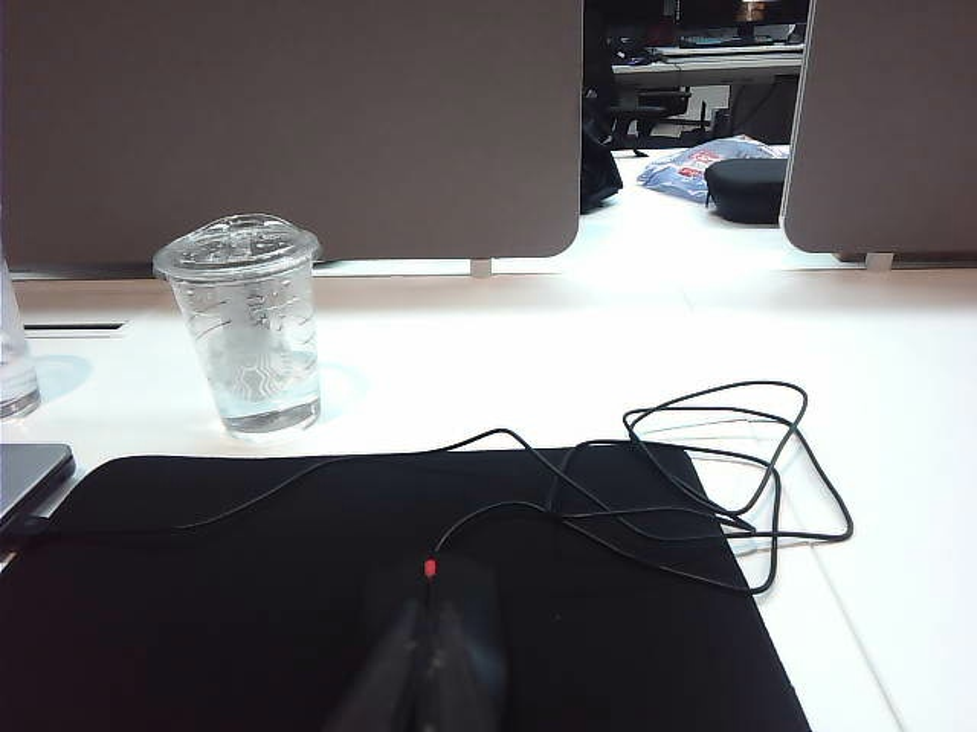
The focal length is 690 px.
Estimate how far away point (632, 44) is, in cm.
370.8
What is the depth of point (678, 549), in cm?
34.4
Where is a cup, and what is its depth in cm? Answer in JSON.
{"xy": [238, 273], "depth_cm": 39.5}
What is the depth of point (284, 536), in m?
0.361
